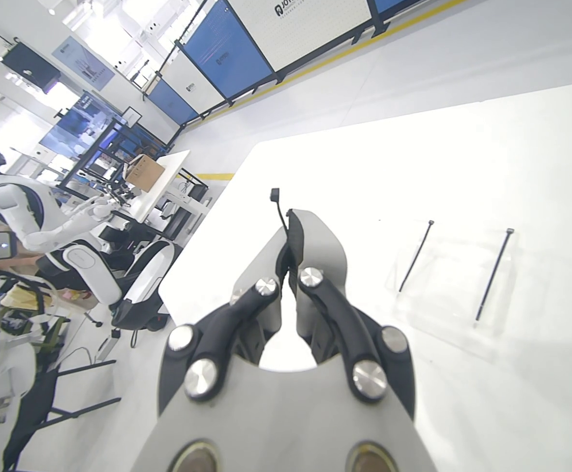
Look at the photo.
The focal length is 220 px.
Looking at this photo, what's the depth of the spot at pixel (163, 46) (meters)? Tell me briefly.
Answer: 3.768 m or so.
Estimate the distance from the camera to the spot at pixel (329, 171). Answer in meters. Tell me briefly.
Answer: Close to 0.445 m.
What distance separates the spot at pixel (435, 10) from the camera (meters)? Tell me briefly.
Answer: About 1.381 m.
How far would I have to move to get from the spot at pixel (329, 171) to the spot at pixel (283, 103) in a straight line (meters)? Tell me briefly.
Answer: I'd say 2.297 m.
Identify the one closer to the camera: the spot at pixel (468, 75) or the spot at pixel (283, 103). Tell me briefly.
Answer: The spot at pixel (468, 75) is closer.
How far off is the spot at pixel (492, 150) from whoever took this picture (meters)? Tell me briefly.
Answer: About 0.254 m.
